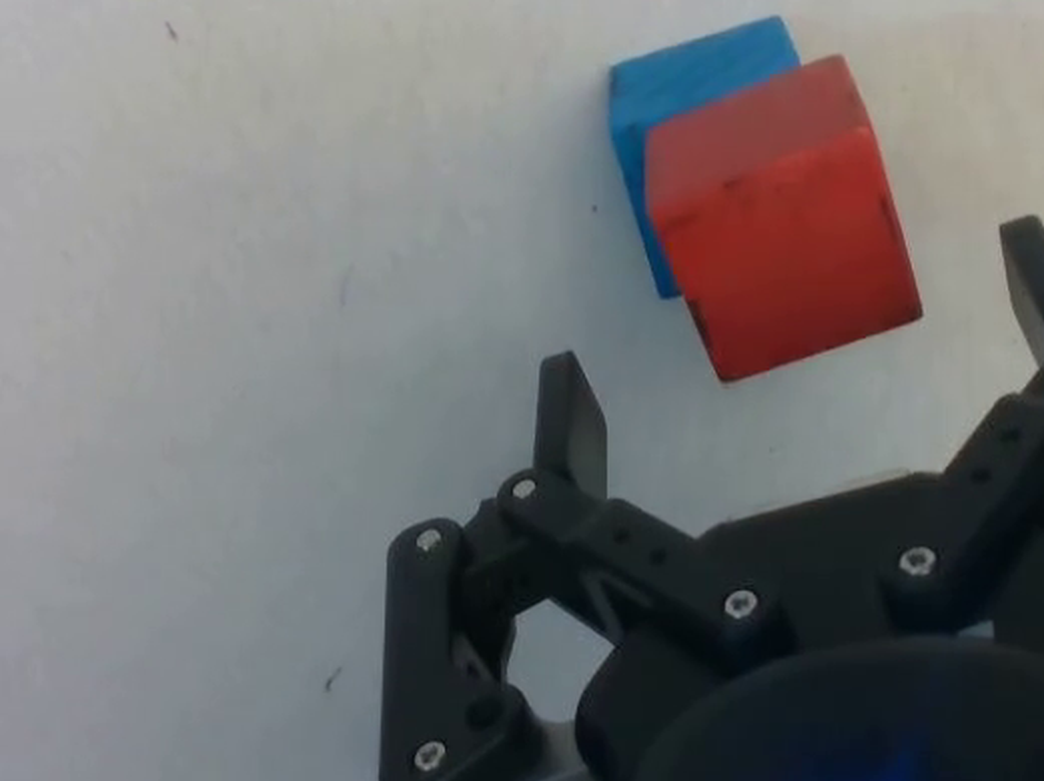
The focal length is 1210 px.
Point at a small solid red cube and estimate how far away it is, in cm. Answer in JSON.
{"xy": [768, 191], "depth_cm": 24.8}
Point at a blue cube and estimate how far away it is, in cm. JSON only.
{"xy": [674, 81], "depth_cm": 31.1}
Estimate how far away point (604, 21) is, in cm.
33.2
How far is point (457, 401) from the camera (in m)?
0.404
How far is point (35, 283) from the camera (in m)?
0.378
